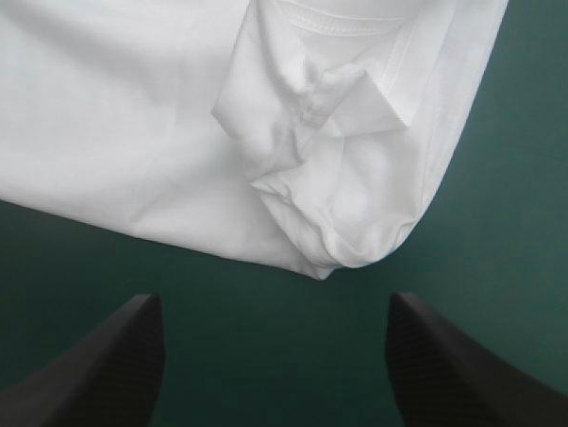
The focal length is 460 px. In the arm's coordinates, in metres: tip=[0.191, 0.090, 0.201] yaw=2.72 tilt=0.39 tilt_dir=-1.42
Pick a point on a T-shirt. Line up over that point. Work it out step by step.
T-shirt: pixel (333, 237)
Spot straight below the gripper: (314, 265)
Offset right in the image ≈ 0.009 m
Offset up in the image ≈ 0.015 m
Image right, in the arm's axes = (cos(yaw), sin(yaw)) = (cos(2.72), sin(2.72)) = (-0.912, 0.409)
Image up, in the arm's axes = (-sin(yaw), cos(yaw)) = (-0.409, -0.912)
Move = offset right * image right + offset up * image up = 0.009 * (-0.912, 0.409) + 0.015 * (-0.409, -0.912) = (-0.014, -0.010) m
Target = tip + move = (0.191, 0.090) + (-0.014, -0.010) = (0.177, 0.080) m
Distance to move = sqrt((-0.014)^2 + (-0.010)^2) = 0.017 m
Already lined up (within 0.02 m)? 0.017 < 0.02, so yes
